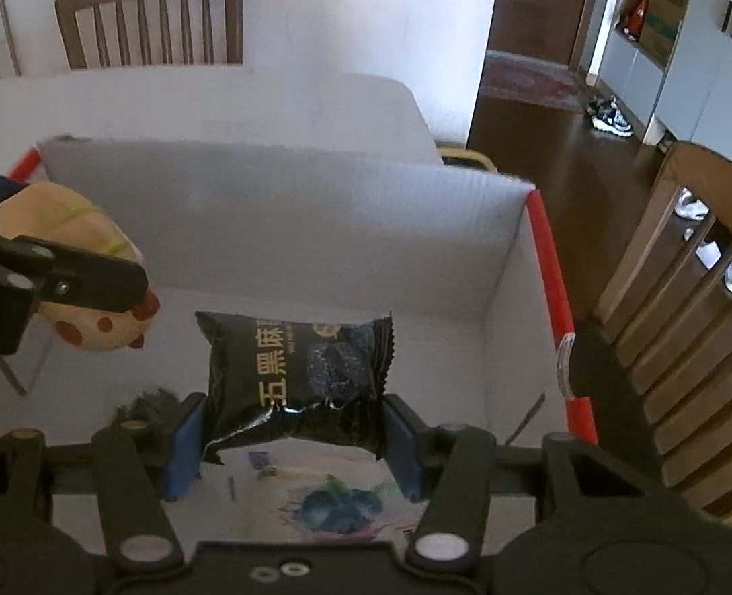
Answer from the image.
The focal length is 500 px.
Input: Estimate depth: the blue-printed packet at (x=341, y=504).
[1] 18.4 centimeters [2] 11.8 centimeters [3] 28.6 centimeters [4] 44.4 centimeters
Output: [1] 18.4 centimeters
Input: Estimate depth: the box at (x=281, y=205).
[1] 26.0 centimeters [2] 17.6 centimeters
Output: [1] 26.0 centimeters
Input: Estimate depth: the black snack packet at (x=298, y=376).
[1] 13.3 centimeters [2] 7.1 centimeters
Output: [1] 13.3 centimeters
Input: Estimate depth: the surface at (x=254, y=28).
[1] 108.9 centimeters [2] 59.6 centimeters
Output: [1] 108.9 centimeters
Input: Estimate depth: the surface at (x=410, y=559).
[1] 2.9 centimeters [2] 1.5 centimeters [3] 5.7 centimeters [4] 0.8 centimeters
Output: [3] 5.7 centimeters
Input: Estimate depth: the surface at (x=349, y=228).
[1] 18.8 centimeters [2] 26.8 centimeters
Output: [2] 26.8 centimeters
